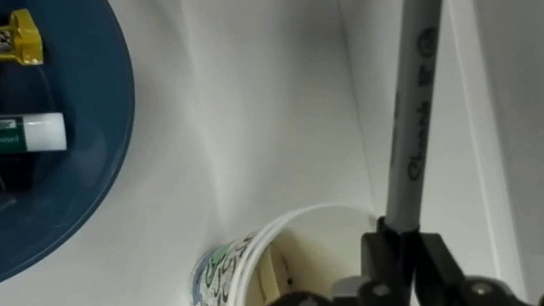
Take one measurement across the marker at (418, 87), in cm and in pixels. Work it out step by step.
Real size ≈ 1.1 cm
Endpoints: (396, 86), (433, 89)
Apparent size = √((433 - 396)² + (89 - 86)²) = 37 px
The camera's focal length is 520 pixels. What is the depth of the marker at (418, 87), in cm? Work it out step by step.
Distance = focal length · real size / apparent size = 520 · 1.1 / 37 = 15.5 cm
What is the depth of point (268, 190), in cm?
33.1
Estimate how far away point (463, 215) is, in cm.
30.8
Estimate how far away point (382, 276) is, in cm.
13.5
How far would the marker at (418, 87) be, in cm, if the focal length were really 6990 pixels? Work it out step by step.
Distance = focal length · real size / apparent size = 6990 · 1.1 / 37 = 207.8 cm
